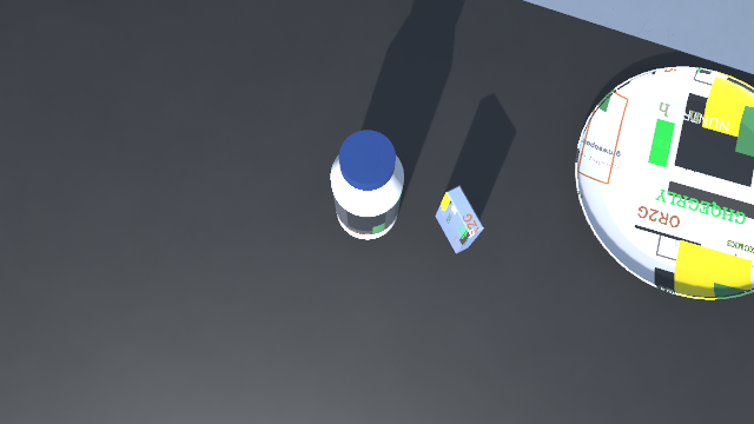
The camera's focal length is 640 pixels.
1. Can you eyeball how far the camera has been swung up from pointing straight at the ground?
14°
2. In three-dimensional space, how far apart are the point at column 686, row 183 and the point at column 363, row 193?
248 mm
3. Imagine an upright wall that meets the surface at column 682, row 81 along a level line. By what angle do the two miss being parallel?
68°
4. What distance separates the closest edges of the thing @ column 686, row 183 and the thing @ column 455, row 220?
81 mm
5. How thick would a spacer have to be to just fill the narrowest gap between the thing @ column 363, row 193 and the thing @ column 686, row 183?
123 mm
